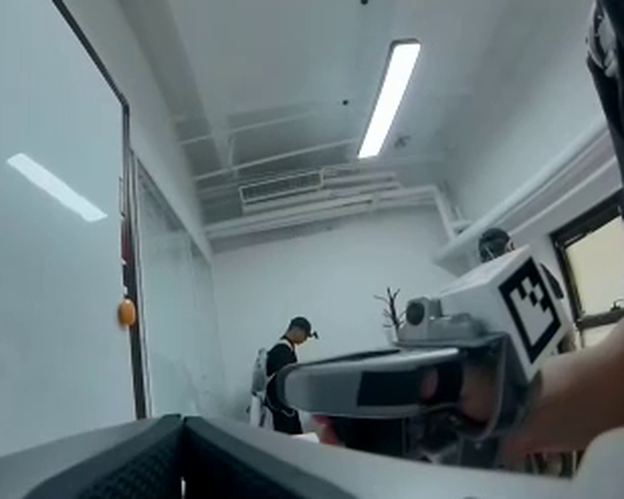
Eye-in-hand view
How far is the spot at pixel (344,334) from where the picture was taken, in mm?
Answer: 3697 mm
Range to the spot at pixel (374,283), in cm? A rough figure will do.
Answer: 395 cm
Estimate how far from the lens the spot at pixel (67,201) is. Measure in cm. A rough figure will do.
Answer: 21 cm
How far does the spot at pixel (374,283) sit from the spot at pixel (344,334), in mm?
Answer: 725 mm
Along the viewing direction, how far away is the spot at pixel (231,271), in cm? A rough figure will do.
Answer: 376 cm
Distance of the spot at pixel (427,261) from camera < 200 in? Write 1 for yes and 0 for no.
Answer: 1
